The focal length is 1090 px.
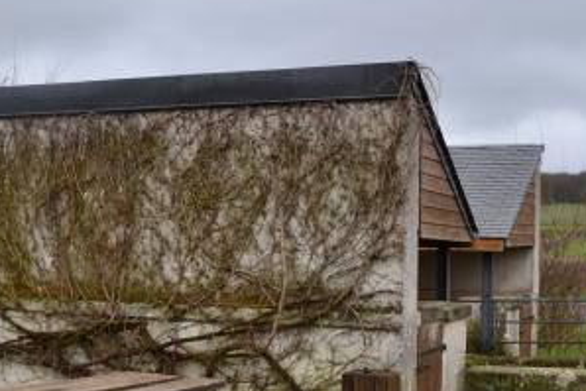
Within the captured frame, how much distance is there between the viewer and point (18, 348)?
10691mm

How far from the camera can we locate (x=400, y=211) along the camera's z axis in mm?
9736

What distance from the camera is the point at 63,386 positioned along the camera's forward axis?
24.2 feet

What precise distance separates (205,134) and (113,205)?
1.18 meters

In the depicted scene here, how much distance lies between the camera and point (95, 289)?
1057 centimetres

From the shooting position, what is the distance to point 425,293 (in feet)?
53.3

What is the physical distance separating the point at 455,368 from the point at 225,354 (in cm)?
294

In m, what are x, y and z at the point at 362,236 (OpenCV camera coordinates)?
(0.61, 0.37, 9.78)

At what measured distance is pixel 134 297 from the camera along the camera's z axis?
1042 centimetres

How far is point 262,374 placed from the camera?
9.89 metres

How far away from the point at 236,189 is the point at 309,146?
2.61 ft

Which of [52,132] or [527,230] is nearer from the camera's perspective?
[52,132]

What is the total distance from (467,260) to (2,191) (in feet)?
30.6

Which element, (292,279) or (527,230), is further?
(527,230)

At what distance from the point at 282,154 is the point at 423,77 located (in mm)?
1423

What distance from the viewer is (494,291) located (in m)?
18.8

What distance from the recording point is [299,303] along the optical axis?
9.85 metres

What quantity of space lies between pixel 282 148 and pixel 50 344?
9.89ft

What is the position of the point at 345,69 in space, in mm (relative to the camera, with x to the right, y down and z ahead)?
(455, -1125, 9981)

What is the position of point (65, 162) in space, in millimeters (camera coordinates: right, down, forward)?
(-2292, -341, 10896)
